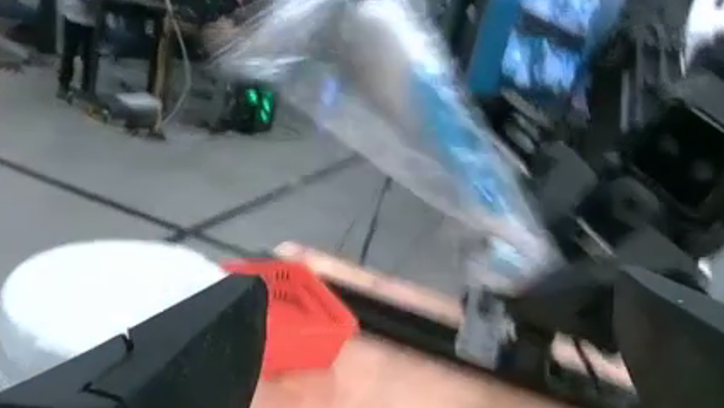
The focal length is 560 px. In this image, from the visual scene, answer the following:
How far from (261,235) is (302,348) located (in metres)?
2.424

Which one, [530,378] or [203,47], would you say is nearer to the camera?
[530,378]

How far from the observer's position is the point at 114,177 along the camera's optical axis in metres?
3.262

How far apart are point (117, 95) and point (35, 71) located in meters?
1.424

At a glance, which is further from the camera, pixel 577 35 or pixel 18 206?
pixel 18 206

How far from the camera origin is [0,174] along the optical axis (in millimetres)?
2931

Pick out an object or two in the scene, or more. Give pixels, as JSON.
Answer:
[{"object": "wrapped stick", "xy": [409, 131]}]

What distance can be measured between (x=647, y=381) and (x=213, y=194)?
3.397 meters

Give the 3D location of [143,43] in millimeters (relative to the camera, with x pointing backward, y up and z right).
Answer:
(-4523, 1300, -1764)

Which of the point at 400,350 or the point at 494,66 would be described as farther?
the point at 494,66

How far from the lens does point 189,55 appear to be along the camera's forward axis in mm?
4587

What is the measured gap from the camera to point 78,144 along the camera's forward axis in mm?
3620

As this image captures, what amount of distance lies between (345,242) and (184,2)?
2.484 metres

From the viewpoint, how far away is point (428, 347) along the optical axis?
26.63 inches

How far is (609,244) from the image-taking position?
0.252m

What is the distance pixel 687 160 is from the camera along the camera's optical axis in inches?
9.45

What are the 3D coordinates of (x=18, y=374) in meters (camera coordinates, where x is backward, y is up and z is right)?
(-0.229, -0.068, -0.138)

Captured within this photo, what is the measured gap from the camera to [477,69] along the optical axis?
1.191 m
